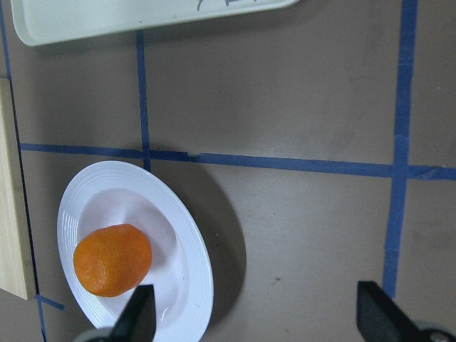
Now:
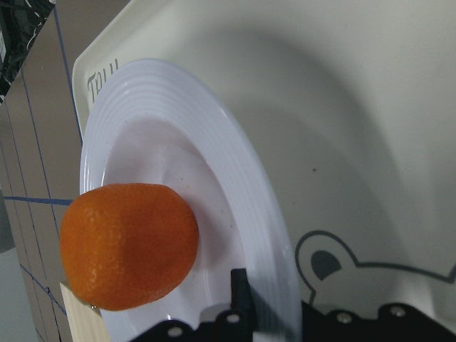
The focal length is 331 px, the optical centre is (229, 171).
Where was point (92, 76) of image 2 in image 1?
out of view
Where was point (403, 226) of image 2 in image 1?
out of view
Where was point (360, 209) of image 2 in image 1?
out of view
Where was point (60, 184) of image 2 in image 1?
out of view
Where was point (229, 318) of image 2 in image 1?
on the gripper
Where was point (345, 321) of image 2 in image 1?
on the gripper
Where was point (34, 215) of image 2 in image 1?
out of view
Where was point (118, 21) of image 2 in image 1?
out of view
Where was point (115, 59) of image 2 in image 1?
out of view
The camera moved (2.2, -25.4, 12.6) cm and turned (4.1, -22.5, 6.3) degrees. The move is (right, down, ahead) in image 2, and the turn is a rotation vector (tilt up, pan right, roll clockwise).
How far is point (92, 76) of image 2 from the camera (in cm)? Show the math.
In image 1: out of view, so can't triangulate
Depth ≈ 32.0 cm
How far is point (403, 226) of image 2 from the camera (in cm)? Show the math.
In image 1: out of view, so can't triangulate
Depth ≈ 12.7 cm
